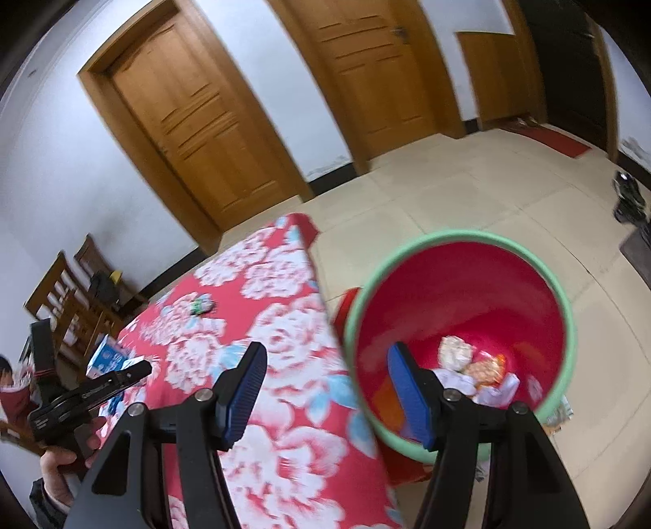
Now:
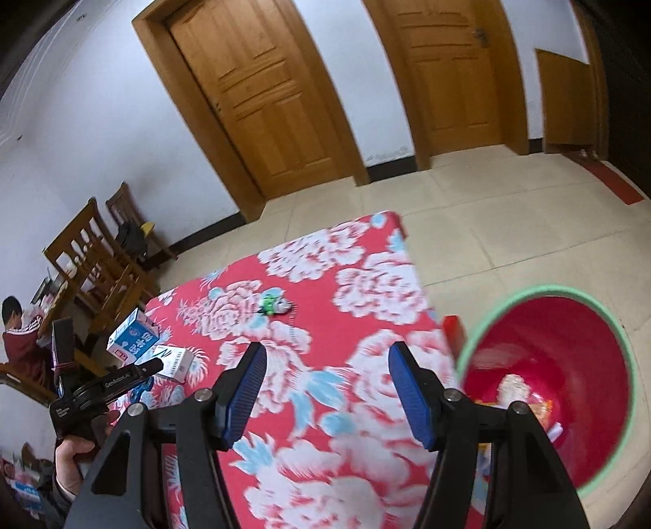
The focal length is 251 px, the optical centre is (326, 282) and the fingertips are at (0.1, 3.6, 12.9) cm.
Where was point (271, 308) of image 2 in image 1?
[199, 308]
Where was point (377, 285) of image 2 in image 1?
[273, 272]
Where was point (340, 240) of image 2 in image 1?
[252, 245]
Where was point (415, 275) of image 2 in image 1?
[303, 257]
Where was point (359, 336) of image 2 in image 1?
[256, 313]
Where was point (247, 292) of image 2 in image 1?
[186, 303]
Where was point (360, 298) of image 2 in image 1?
[260, 285]
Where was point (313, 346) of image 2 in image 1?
[226, 329]
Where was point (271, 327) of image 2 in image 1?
[200, 323]
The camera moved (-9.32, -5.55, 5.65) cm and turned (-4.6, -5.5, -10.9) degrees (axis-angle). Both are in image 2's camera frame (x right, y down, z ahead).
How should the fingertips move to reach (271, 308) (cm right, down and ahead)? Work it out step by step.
Match in image 1: (199, 308)
Lens distortion: too large to triangulate
Depth by eye: about 30.5 cm
Right of the camera = (x - centre x) * depth / focal length = (271 - 326) * 30.5 / 251 = -6.7 cm
Down from the camera = (y - centre y) * depth / focal length = (308 - 282) * 30.5 / 251 = 3.2 cm
Offset = (right, down, depth) - fingertips = (-6.7, 3.2, 30.5) - (0.1, 3.6, 12.9) = (-6.8, -0.4, 17.6) cm
If I closed now, would that point be between the fingertips? no
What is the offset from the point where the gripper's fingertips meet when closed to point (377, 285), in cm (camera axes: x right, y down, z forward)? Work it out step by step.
Match in image 1: (273, 272)
Lens distortion: small
With the camera's turn undone = (273, 272) rotated by (4.6, 5.5, 10.9) degrees = (302, 245)
Parallax in x = 302 - 377 = -75 px
Pixels from centre = 302 - 326 = -24 px
Depth = (focal length * move right - pixels from centre * move ahead) / parallax = (251 * (-9.32) - (-24) * 5.65) / (-75) = (-2339.32 - (-135.6)) / (-75) = -2203.72 / (-75) = 29.4 cm
Right of the camera: about 6.1 cm
Down from the camera: about 0.3 cm
Offset = (right, down, depth) - fingertips = (6.1, 0.3, 29.4) - (0.1, 3.6, 12.9) = (6.0, -3.3, 16.5) cm
If I closed now, would that point be between the fingertips? no
